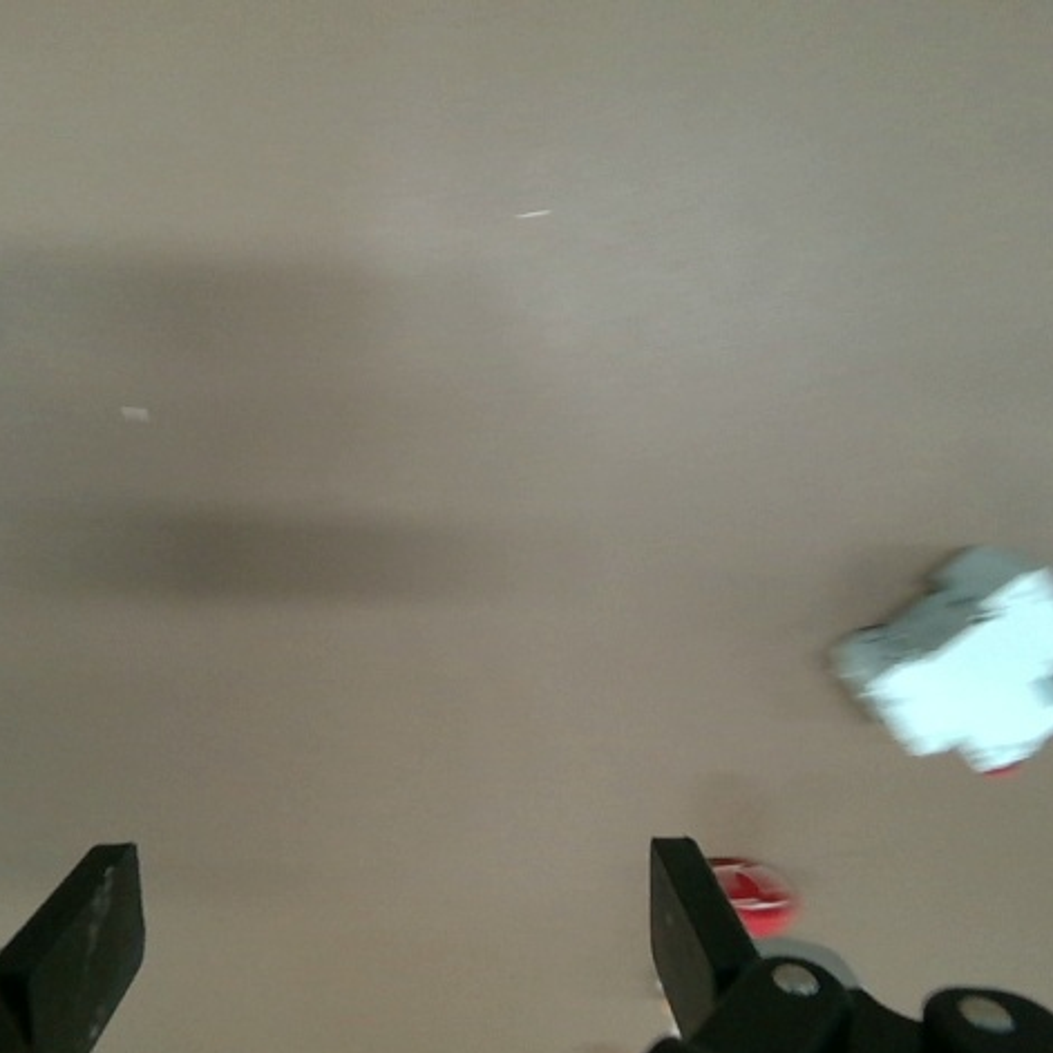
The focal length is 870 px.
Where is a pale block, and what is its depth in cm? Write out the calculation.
Position in the image: (971, 658)
Opposite edges: (922, 591), (1040, 748)
Span in pixels = √((1040 − 922)² + (748 − 591)²) = 196 px
Physical span ≈ 7.5 cm
Distance from the camera = focal length × physical span / span in pixels = 870 × 7.5 / 196 = 33.3 cm
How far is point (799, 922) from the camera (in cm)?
40.3
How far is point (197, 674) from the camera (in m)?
0.360
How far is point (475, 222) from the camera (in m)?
0.315
